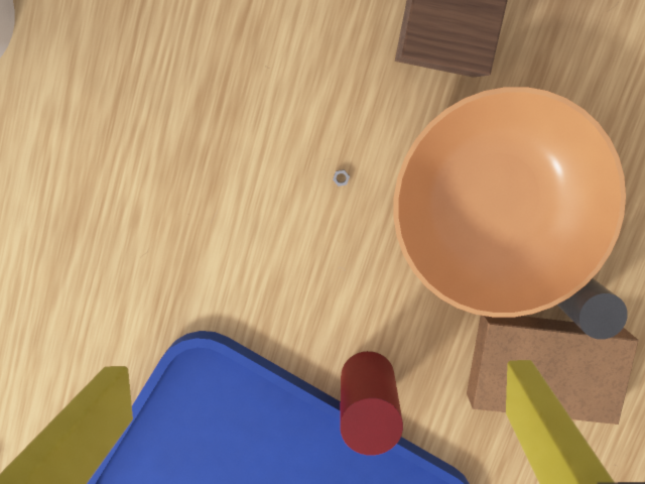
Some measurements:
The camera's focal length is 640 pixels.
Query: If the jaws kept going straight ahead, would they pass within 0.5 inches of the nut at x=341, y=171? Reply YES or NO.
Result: NO
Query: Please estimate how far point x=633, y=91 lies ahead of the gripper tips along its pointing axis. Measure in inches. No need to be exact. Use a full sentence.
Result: Along the gripper's pointing direction, point x=633, y=91 lies ahead of the fingertips by 11 inches.
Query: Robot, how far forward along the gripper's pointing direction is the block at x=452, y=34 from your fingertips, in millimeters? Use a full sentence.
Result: In the pointing direction, the distance still to close between the jaws and the block at x=452, y=34 is 230 millimeters.
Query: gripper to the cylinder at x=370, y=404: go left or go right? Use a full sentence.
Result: To line up with the cylinder at x=370, y=404, the gripper must shift right.
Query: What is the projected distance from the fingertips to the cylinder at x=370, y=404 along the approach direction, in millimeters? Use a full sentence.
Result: For the fingertips to be even with the cylinder at x=370, y=404, the arm must advance 213 millimeters.
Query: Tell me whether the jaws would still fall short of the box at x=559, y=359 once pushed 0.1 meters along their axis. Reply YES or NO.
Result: YES
